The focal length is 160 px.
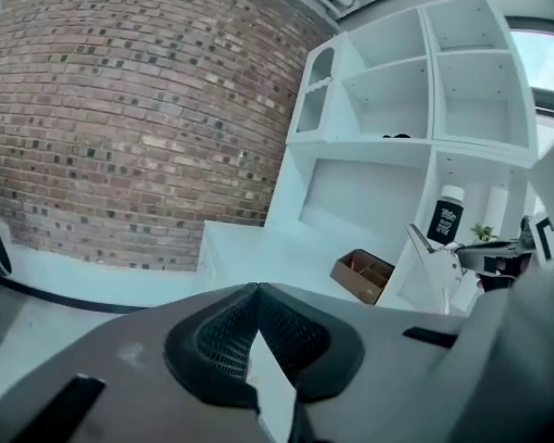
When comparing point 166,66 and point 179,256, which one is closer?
point 166,66

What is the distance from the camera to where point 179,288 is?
0.912m

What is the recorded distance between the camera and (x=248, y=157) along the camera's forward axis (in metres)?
0.889

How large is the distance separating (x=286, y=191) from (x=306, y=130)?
35.5 cm

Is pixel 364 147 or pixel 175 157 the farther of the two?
pixel 175 157

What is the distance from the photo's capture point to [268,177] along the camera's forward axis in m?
1.008

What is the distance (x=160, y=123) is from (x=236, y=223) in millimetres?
703

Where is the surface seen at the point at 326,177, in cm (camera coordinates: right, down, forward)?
(30.6, -26.4, 97.5)

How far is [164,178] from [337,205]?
93.7 cm

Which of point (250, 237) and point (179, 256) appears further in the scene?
point (179, 256)

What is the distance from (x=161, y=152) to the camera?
63.2 cm

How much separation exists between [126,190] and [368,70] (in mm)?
1209

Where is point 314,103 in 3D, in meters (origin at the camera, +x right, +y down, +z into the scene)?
(0.211, -0.600, 0.723)

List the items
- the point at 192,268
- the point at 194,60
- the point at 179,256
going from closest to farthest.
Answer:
the point at 194,60 < the point at 179,256 < the point at 192,268

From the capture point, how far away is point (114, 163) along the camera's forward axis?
52.2 cm

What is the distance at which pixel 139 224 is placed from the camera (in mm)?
688

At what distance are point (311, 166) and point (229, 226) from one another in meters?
0.608

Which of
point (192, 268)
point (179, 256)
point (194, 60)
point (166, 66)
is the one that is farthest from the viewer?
point (192, 268)

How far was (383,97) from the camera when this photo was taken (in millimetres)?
574

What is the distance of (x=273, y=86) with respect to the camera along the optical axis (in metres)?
0.796

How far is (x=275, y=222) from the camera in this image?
982 millimetres

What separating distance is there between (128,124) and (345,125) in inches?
40.32

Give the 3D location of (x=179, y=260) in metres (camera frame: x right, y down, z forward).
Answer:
(-0.577, 0.246, 0.881)
